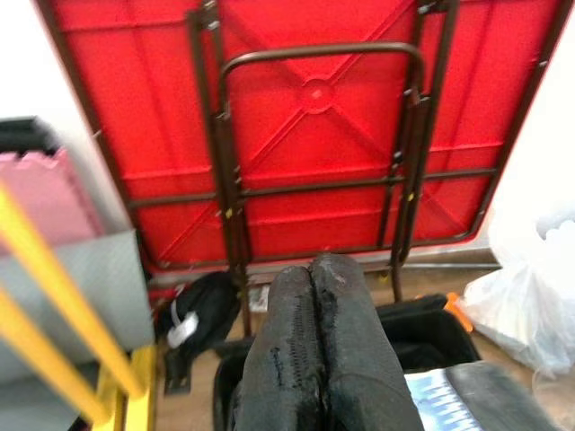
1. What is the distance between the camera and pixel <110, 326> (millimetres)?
Around 737 millimetres.
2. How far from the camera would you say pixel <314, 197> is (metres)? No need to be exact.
0.83 metres or so.
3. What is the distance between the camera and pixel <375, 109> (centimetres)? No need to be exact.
71 centimetres or so.
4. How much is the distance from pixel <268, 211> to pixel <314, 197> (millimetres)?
That's roughly 112 millimetres.
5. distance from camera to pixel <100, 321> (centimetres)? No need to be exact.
Looks like 69 centimetres.
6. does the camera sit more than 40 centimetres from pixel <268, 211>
Yes.
